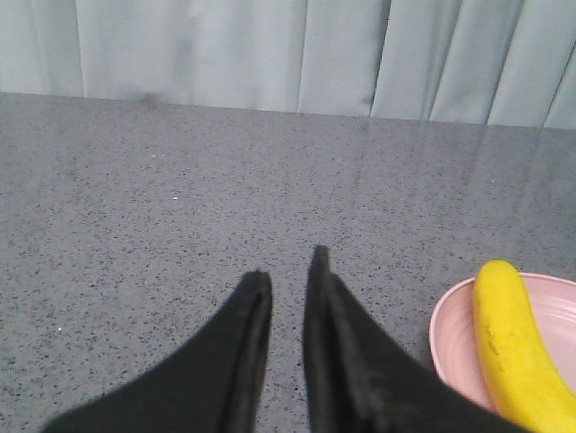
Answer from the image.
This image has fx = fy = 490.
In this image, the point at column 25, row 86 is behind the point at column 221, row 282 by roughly 31.3 centimetres.
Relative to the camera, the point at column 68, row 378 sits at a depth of 32.0 centimetres.
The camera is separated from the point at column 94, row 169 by 55.8 centimetres.
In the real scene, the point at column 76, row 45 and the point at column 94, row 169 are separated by 24.8 centimetres, point to point.
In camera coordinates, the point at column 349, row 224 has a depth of 49.9 centimetres.
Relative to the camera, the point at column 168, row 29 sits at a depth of 69.1 centimetres.
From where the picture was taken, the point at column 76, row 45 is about 69.4 centimetres away.
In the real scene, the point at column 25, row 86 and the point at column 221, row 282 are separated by 51.7 centimetres, point to point.
